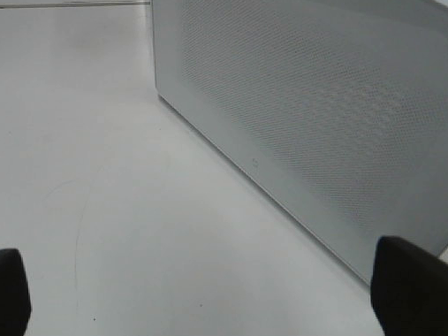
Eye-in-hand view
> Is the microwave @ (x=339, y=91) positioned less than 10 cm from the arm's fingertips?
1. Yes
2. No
2
